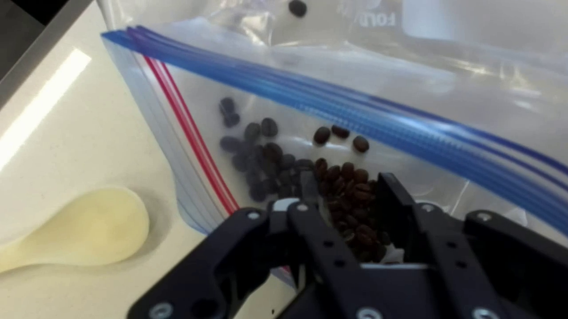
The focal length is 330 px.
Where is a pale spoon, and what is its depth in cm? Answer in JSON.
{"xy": [102, 225], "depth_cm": 15.6}
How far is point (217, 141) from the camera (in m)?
0.18
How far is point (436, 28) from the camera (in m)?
0.20
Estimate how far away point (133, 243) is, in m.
0.16
